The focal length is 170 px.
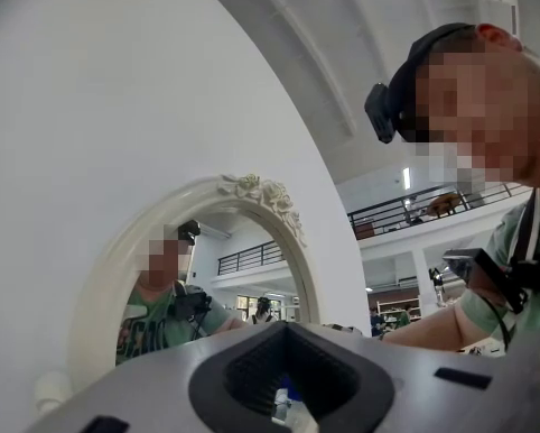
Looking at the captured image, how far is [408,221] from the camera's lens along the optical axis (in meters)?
3.171

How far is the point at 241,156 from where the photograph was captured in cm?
40.9

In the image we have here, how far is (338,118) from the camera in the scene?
13.003 feet

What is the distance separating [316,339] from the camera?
75 mm

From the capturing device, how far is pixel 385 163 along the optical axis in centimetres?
398.3

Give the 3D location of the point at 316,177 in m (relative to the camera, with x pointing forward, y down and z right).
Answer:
(1.023, -0.244, 0.284)

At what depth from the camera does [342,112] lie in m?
3.850

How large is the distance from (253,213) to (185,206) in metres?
0.177

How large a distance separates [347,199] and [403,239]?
238.1cm

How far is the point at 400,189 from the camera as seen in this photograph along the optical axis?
405.6 centimetres

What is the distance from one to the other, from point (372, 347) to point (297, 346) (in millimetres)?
45

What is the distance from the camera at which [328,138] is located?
437.3 centimetres

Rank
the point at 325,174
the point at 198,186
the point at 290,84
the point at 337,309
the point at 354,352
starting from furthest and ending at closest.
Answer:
the point at 290,84
the point at 325,174
the point at 337,309
the point at 198,186
the point at 354,352

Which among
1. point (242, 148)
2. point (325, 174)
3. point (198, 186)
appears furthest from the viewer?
point (325, 174)

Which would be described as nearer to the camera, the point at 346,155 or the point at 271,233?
the point at 271,233

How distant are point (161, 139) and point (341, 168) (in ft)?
16.655

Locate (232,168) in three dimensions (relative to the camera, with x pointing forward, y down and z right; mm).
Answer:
(362, -103, -81)

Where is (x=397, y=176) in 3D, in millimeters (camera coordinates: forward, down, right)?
(4055, -1234, 3565)

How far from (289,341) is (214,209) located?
0.790ft

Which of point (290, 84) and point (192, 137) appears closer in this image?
point (192, 137)

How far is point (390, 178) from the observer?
4196mm

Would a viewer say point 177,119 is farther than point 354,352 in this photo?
Yes

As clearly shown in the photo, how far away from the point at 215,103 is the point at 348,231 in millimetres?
1462
